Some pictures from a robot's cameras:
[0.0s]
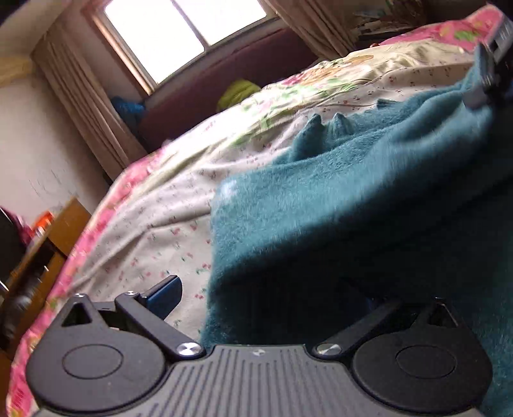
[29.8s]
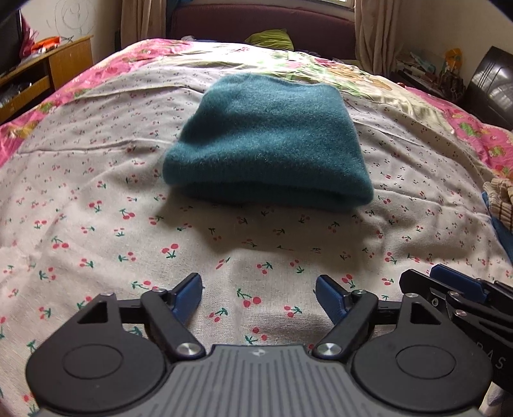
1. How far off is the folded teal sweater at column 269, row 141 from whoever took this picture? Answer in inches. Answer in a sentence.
Seen from the camera, the folded teal sweater at column 269, row 141 lies at a depth of 9.1 inches.
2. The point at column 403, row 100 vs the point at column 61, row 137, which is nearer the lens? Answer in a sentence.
When the point at column 403, row 100 and the point at column 61, row 137 are compared by distance to the camera, the closer is the point at column 61, row 137.
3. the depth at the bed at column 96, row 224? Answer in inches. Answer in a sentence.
From the look of it, the bed at column 96, row 224 is 6.8 inches from the camera.
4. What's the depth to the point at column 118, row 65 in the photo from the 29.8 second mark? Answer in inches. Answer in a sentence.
Relative to the camera, the point at column 118, row 65 in the photo from the 29.8 second mark sits at a depth of 25.7 inches.
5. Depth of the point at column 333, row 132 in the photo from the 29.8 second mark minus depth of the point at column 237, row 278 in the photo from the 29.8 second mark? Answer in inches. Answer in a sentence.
Subtracting the depth of the point at column 237, row 278 in the photo from the 29.8 second mark from that of the point at column 333, row 132 in the photo from the 29.8 second mark gives 2.9 inches.
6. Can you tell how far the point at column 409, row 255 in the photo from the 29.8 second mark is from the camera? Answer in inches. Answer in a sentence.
The camera depth at the point at column 409, row 255 in the photo from the 29.8 second mark is 9.3 inches.
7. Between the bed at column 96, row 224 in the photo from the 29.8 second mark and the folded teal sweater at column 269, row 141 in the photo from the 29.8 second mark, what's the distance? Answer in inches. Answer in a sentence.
As the crow flies, the bed at column 96, row 224 in the photo from the 29.8 second mark to the folded teal sweater at column 269, row 141 in the photo from the 29.8 second mark is 7.2 inches.
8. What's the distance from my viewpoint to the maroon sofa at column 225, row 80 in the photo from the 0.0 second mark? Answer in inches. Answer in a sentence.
The camera's distance to the maroon sofa at column 225, row 80 in the photo from the 0.0 second mark comes out to 65.9 inches.
